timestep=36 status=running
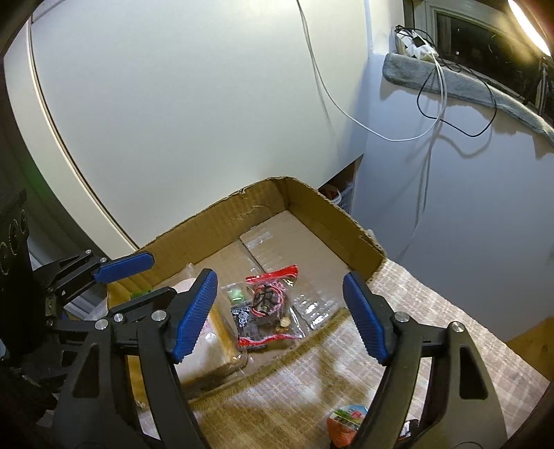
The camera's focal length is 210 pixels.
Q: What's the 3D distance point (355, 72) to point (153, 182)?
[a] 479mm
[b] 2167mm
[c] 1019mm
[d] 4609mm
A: [a]
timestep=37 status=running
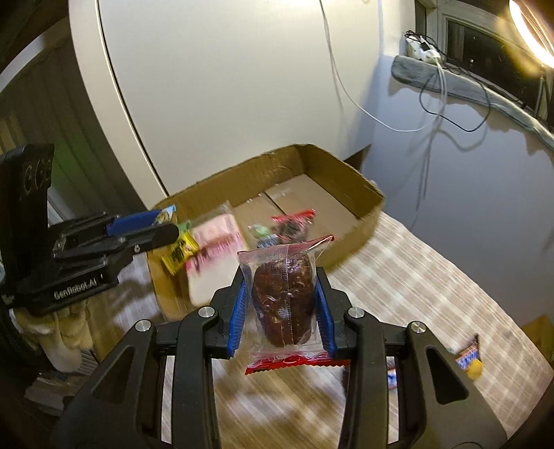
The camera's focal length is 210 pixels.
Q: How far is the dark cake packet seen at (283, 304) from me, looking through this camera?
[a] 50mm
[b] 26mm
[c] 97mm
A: [c]
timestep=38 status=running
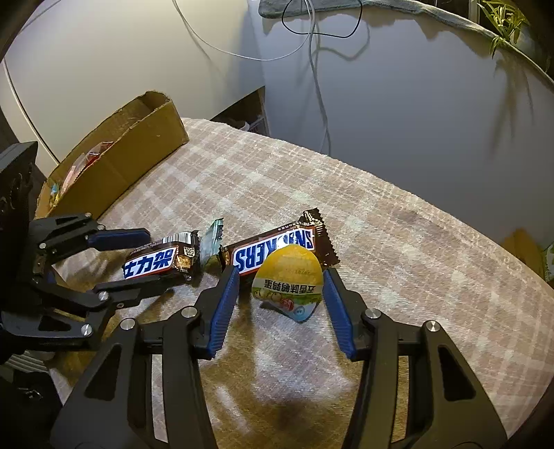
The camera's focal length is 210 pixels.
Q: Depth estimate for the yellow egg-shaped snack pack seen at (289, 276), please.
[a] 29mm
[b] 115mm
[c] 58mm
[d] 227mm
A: [b]
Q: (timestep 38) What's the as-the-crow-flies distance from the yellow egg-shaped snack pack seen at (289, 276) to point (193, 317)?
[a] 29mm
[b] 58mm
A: [b]
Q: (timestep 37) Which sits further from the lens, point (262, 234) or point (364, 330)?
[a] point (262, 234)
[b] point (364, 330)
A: [a]
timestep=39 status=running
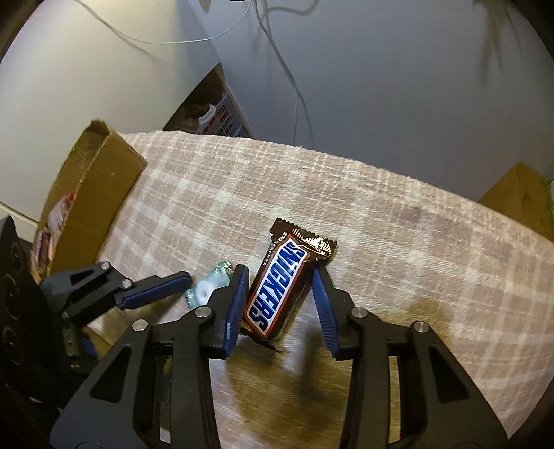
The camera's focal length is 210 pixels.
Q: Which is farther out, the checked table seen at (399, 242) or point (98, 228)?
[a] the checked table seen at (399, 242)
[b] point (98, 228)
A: [b]
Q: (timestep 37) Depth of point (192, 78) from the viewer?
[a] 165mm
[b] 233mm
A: [b]
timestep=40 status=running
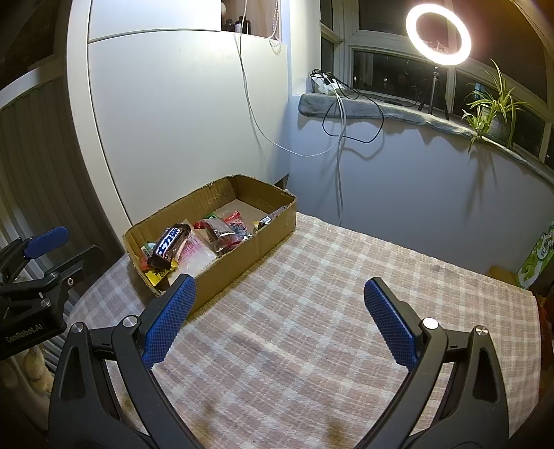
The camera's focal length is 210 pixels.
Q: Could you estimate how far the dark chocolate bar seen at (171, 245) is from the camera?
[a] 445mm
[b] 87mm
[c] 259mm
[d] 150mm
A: [c]
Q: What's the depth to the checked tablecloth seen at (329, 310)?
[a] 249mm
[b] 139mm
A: [a]
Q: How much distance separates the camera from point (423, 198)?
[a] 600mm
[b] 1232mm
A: [a]
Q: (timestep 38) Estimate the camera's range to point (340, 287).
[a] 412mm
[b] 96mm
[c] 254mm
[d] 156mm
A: [b]
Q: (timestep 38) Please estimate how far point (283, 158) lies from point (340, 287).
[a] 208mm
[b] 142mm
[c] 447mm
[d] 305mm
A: [b]
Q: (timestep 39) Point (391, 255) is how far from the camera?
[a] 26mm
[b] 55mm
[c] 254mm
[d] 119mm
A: [d]
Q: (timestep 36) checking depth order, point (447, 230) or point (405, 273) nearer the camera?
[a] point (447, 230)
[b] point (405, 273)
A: [b]
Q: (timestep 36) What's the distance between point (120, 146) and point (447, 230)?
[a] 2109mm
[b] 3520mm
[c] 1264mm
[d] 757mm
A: [d]
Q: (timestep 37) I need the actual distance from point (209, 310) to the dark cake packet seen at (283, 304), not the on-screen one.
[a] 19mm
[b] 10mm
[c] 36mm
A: [c]
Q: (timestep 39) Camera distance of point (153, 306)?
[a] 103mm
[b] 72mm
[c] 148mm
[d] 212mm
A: [c]
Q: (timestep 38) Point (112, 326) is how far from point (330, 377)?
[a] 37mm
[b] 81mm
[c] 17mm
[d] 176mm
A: [d]
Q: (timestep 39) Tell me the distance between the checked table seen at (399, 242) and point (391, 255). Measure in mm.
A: 10mm.
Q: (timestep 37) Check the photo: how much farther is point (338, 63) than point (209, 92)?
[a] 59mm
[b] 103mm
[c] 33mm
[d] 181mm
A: [b]
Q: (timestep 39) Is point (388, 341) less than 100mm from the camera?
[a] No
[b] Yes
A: [b]
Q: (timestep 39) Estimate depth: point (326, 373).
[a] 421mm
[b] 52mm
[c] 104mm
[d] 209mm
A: [c]
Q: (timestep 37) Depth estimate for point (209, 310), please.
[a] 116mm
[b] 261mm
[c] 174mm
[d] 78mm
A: [d]
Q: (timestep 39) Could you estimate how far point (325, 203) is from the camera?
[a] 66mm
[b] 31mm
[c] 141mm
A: [c]
